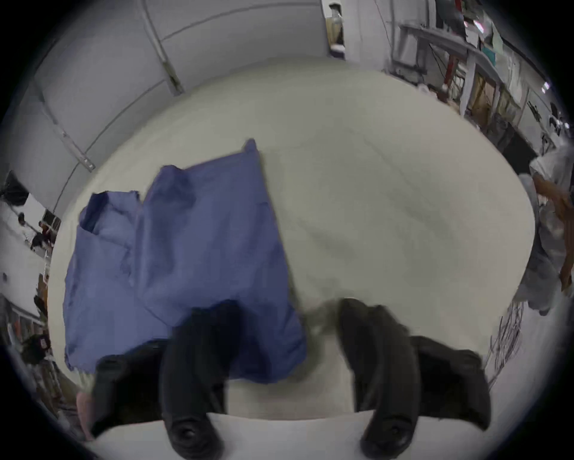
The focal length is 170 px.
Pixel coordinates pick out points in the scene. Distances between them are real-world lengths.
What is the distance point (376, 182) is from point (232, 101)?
0.964 ft

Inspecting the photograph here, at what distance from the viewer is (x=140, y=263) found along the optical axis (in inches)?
5.02

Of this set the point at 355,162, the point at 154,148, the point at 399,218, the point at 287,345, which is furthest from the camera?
the point at 154,148

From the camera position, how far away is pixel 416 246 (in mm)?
99

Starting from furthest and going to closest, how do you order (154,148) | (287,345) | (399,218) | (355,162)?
(154,148), (355,162), (399,218), (287,345)

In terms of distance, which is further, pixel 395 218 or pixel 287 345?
pixel 395 218

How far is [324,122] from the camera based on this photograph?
0.172 m

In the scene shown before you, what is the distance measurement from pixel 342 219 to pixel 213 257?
0.102 meters

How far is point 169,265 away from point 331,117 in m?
0.240

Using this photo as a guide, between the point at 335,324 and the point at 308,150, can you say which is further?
the point at 308,150

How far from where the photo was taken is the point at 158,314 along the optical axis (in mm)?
113

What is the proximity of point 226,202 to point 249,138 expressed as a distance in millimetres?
88

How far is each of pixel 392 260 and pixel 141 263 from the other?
0.219 metres

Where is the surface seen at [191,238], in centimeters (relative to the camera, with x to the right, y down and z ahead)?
(-8.3, 0.7, 13.4)

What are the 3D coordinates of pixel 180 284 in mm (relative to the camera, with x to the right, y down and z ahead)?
(-88, 45, 118)

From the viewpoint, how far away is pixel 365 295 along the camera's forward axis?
0.093 m

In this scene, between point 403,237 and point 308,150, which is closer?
point 403,237

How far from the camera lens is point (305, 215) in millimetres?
124

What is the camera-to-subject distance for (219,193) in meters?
0.149

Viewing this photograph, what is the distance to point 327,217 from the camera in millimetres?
121

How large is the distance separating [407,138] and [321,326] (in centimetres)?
20.9

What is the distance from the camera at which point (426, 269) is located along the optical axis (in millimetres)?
91

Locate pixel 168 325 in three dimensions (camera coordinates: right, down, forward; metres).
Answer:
(-0.106, 0.085, 0.112)
